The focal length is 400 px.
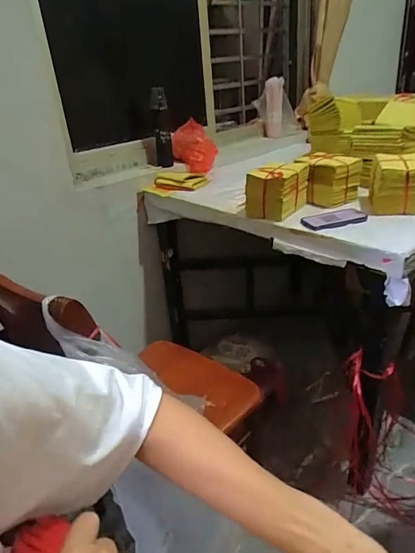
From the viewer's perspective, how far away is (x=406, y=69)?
2.229 metres

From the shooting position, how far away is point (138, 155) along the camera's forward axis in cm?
151.0

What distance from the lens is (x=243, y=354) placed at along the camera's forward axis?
1.486 meters

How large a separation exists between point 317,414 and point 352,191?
3.035 ft

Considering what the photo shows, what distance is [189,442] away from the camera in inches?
14.57

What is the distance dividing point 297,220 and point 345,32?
4.254 ft

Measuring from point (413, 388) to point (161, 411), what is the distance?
136.1 cm

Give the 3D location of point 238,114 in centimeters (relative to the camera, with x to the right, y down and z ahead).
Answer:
(16.5, -87.6, 217.3)

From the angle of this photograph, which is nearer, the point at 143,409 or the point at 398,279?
the point at 143,409

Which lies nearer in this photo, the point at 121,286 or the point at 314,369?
the point at 314,369

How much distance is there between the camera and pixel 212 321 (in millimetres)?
1707

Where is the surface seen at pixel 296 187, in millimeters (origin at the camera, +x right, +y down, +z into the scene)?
(237, -237, 1071)

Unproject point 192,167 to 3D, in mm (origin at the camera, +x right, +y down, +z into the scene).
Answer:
(-62, -443, 1638)

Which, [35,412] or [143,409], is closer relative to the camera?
[35,412]

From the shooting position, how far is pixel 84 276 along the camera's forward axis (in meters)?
1.948

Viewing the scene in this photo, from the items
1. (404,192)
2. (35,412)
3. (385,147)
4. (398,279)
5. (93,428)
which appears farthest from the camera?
(385,147)

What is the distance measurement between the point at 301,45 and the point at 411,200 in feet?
4.412

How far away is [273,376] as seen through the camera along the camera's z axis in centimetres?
167.2

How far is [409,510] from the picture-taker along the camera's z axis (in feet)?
3.871

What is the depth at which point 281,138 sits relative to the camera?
72.82 inches

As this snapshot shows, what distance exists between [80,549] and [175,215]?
1.223m

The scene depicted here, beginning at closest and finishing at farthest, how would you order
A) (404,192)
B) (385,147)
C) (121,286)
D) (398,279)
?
(398,279)
(404,192)
(385,147)
(121,286)

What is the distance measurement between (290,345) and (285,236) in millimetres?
700
